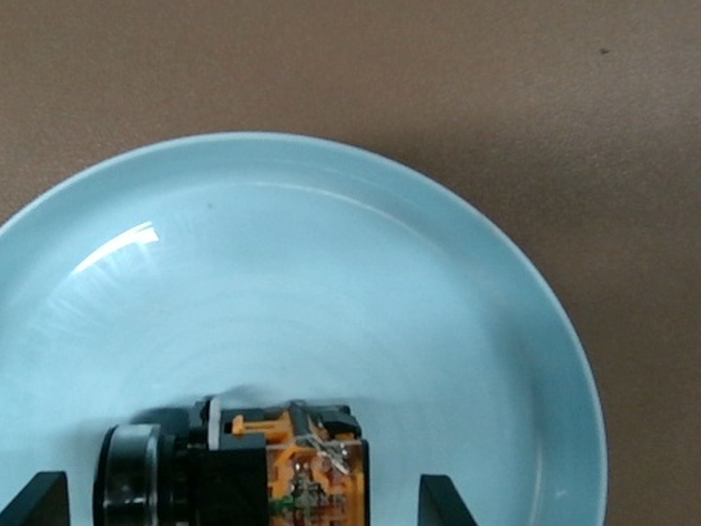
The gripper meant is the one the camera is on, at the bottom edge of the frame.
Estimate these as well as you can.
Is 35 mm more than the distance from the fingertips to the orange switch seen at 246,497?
Yes.
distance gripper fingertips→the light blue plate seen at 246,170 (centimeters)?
Approximately 9.2 cm.
